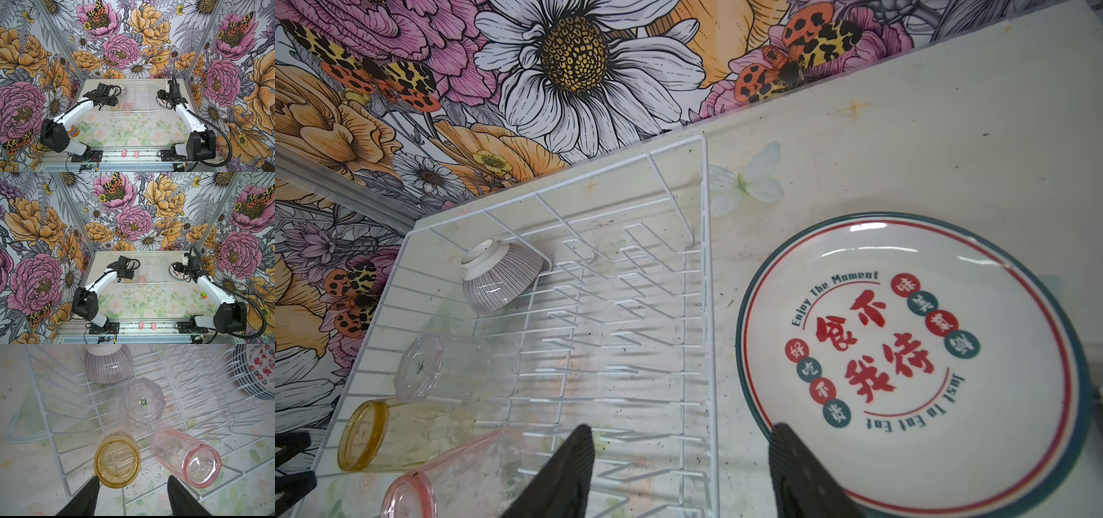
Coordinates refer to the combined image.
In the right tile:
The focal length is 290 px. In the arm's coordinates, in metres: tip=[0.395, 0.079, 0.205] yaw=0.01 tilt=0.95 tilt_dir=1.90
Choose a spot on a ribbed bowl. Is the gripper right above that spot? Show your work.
Ribbed bowl: at (500, 277)
Going straight down, the gripper lands at: (766, 422)
Gap right in the picture ≈ -0.308 m
Gap up in the picture ≈ 0.159 m
Picture right, in the arm's axes = (cos(yaw), sin(yaw)) = (cos(0.01), sin(0.01)) = (1.000, 0.010)
Picture up, in the arm's axes = (-sin(yaw), cos(yaw)) = (-0.010, 1.000)
Move = gap right × picture right + gap up × picture up = -0.308 × (1.000, 0.010) + 0.159 × (-0.010, 1.000) = (-0.310, 0.156) m
New position = tip + move = (0.395, 0.079) + (-0.310, 0.156) = (0.085, 0.235) m
Length of the move = √((-0.310)² + 0.156²) = 0.347 m
Lined up (within 0.02 m)? 0.347 ≥ 0.02, so no
